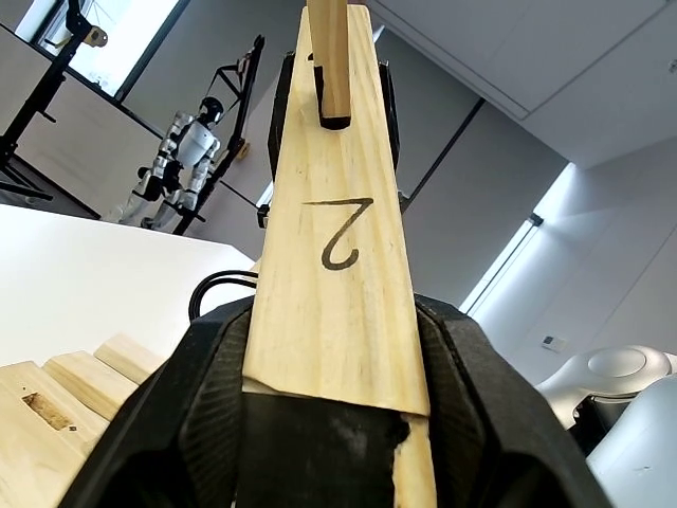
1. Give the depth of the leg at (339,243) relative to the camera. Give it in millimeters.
About 93 millimeters
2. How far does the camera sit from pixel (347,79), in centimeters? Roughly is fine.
About 11 centimeters
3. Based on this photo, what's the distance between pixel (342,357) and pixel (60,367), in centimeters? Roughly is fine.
About 32 centimeters
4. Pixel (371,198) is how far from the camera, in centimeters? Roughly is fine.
About 10 centimeters
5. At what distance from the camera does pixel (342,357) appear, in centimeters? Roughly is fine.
About 7 centimeters
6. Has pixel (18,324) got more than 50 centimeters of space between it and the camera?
No
